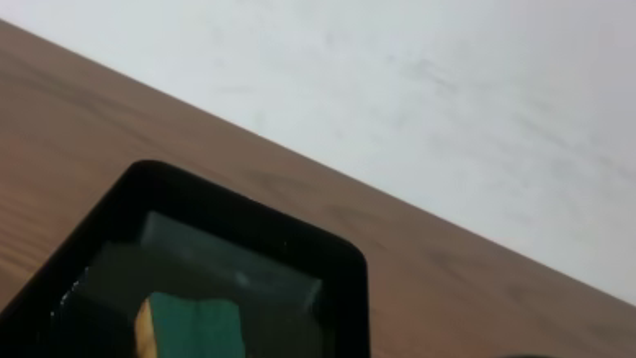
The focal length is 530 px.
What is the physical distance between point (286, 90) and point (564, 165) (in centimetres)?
32.6

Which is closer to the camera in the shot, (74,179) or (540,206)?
(74,179)

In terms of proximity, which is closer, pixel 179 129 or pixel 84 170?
pixel 84 170

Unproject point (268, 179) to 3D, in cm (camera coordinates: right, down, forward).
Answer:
(-5.0, 0.1, 53.0)

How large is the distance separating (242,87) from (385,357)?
0.345 meters

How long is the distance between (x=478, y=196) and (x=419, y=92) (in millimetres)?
150

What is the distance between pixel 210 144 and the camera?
52.4 centimetres

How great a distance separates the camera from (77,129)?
0.428 metres

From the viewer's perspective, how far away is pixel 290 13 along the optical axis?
0.568m

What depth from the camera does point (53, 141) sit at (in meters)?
0.398

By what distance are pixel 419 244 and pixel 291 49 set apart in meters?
0.251

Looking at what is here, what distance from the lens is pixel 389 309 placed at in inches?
17.67

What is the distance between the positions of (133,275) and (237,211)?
0.326ft

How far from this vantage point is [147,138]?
1.549 ft

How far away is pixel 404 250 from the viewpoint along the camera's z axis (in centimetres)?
55.1

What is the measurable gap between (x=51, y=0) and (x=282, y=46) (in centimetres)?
25.4

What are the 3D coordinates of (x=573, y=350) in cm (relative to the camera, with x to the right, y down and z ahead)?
(25.7, 17.4, 53.5)

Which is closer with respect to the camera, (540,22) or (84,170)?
(84,170)

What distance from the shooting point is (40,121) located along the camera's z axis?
0.409m

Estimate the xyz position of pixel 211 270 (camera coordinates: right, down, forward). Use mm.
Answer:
(-77, 66, 377)

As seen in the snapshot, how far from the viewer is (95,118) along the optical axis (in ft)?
1.497
